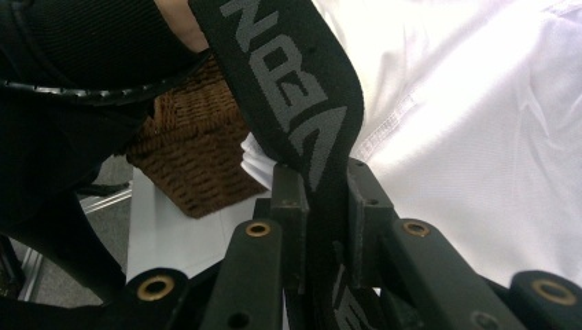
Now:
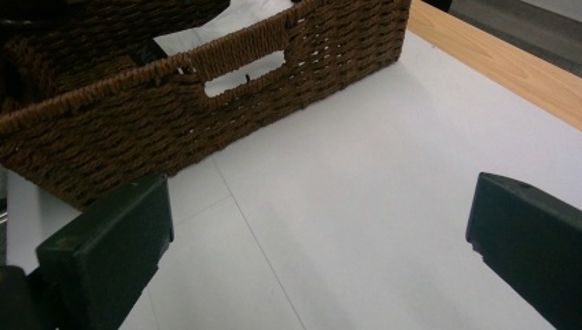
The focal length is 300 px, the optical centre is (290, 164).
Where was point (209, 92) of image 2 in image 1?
hidden
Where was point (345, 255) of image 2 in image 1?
hidden
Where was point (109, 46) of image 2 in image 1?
[217, 71]
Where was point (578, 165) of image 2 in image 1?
out of view
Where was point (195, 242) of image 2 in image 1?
hidden
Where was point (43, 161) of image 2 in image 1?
[169, 171]
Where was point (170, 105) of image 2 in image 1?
hidden
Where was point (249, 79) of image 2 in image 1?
hidden
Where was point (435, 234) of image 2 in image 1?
hidden
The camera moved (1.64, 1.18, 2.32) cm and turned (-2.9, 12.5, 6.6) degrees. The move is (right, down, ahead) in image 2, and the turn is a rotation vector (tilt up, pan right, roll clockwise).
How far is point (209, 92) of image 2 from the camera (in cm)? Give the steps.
Same point in image 1: hidden, so can't triangulate
Depth by eye ≈ 35.9 cm
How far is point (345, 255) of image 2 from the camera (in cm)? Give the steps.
Same point in image 1: hidden, so can't triangulate
Depth by eye ≈ 23.2 cm
